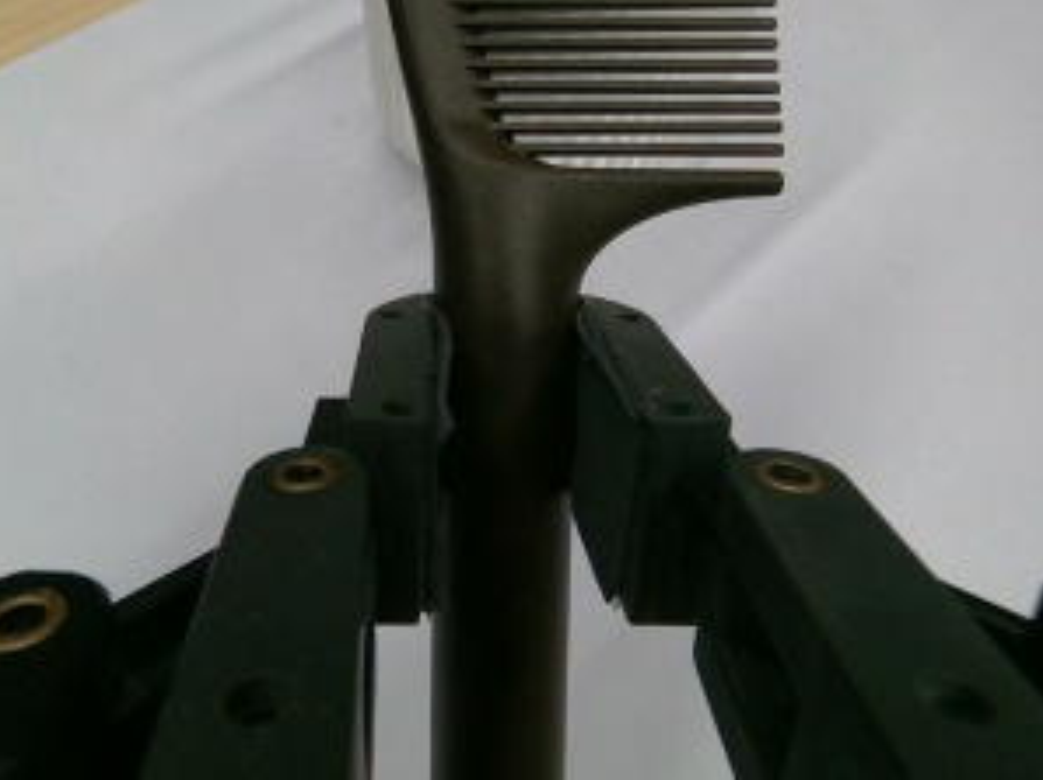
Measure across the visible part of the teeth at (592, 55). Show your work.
True size ≈ 4.0 cm
Edges: (471, 57), (772, 53)
Size in the image = √((772 - 471)² + (57 - 53)²) = 301 px
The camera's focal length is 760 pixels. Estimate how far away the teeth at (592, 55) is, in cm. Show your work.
Depth = focal length · true size / size in the image = 760 · 4.0 / 301 = 10.1 cm
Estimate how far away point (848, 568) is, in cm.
6.1
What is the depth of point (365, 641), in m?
0.060
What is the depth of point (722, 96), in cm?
9.9
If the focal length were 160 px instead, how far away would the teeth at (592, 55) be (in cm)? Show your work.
Depth = focal length · true size / size in the image = 160 · 4.0 / 301 = 2.1 cm
